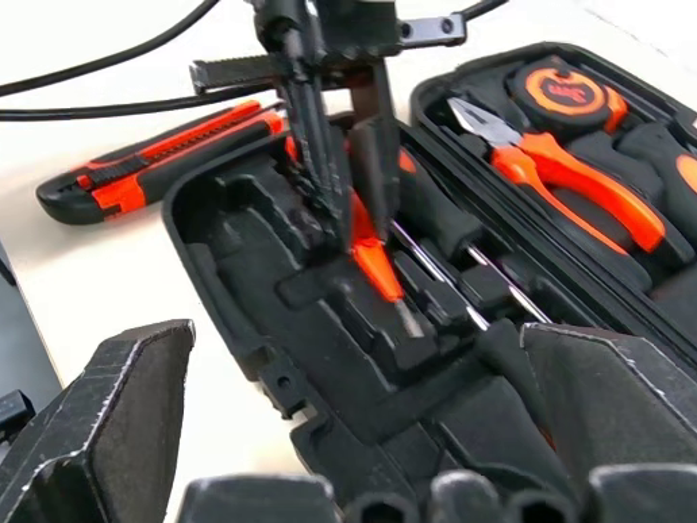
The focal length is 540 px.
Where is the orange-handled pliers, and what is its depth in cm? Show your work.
Location: (532, 158)
Endpoints: (448, 101), (685, 263)
Size in pixels = √((685 − 448)² + (263 − 101)²) = 287 px
True size ≈ 13.8 cm
Distance from the camera = focal length × true size / size in pixels = 540 × 13.8 / 287 = 26.0 cm
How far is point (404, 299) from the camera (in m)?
0.220
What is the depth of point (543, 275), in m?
0.223
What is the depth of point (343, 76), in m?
0.211
